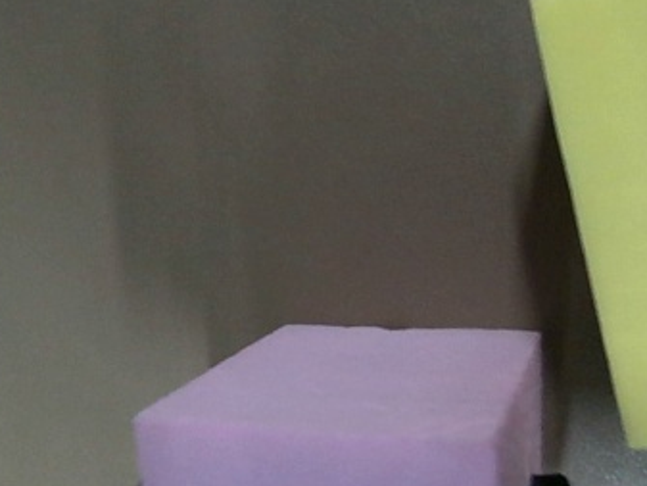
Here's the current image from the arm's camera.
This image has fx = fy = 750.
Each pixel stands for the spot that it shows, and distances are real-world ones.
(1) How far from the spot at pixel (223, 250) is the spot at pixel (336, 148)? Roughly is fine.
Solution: Roughly 4 centimeters.
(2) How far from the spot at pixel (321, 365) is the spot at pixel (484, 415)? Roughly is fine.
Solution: Roughly 4 centimeters.
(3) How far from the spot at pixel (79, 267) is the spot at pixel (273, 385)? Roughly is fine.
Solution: Roughly 9 centimeters.
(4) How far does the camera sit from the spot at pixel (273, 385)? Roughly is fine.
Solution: Roughly 14 centimeters.
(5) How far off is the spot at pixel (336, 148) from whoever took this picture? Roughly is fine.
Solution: Roughly 17 centimeters.
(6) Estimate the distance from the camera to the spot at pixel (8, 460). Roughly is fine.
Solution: Roughly 22 centimeters.
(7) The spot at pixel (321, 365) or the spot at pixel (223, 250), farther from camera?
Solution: The spot at pixel (223, 250).
